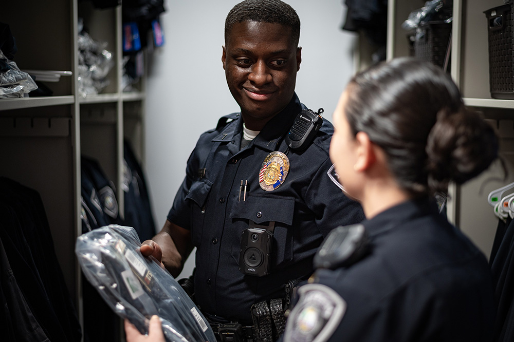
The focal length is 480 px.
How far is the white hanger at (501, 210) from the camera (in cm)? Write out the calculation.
Edge pixels: (495, 205), (508, 217)
Physical size ≈ 5.1 cm
Size in the image = √((508 − 495)² + (217 − 205)²) = 18 px
Depth = focal length × physical size ÷ size in the image = 480 × 5.1 ÷ 18 = 136.0 cm
